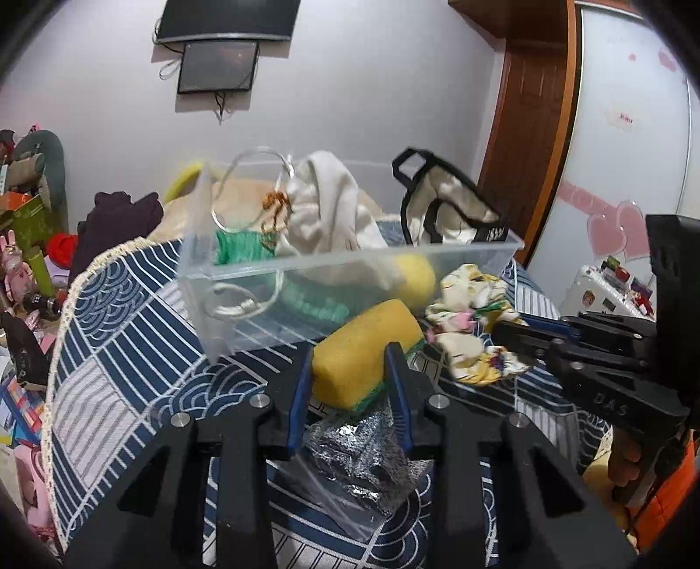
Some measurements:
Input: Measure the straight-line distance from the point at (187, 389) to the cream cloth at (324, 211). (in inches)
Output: Taking depth into account, the point at (187, 389) and the cream cloth at (324, 211) are 5.6 inches apart.
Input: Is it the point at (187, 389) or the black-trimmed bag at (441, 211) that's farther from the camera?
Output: Between the point at (187, 389) and the black-trimmed bag at (441, 211), the object deeper in the scene is the black-trimmed bag at (441, 211).
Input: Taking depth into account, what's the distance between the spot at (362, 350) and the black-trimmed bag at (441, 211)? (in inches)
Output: Straight-line distance, the spot at (362, 350) to the black-trimmed bag at (441, 211): 7.1 inches.
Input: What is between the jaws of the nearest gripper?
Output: A yellow sponge with a green side
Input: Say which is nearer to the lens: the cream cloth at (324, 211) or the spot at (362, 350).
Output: The cream cloth at (324, 211) and the spot at (362, 350) differ in depth, and the closer of them is the spot at (362, 350).
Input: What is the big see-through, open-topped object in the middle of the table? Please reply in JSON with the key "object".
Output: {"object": "clear plastic bin"}
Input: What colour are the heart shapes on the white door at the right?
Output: The hearts are pink.
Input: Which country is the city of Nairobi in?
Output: Nairobi is in Kenya.
